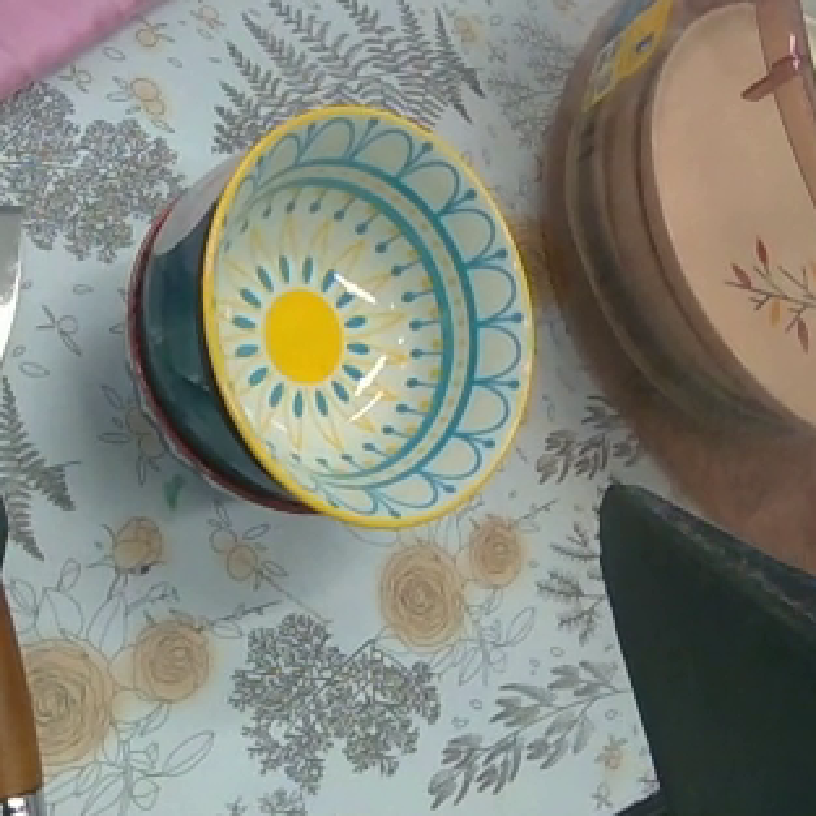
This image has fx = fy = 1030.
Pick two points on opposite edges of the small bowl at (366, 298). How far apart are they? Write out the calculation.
Physical size ≈ 12.0 cm
Edges: (316, 114), (417, 521)
Size in pixels = √((417 − 316)² + (521 − 114)²) = 419 px
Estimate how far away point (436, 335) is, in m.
0.34
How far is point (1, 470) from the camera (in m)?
0.33
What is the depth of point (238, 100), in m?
0.42
